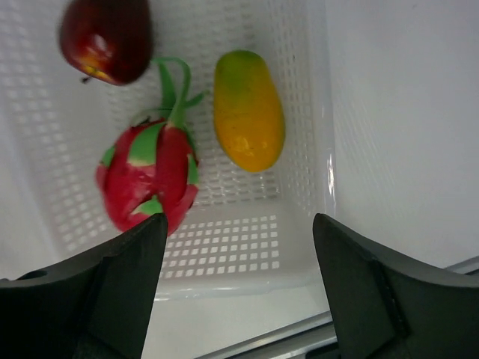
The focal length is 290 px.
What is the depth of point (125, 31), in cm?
23.3
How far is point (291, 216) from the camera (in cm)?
30.4
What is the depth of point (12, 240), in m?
0.388
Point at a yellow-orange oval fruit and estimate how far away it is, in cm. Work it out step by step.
Position in the image: (248, 110)
Opposite edges: (249, 51), (249, 170)
Size in pixels = 170 - 51 = 119 px
Real size ≈ 10.3 cm
Distance from the camera = focal length × real size / size in pixels = 290 × 10.3 / 119 = 25.1 cm
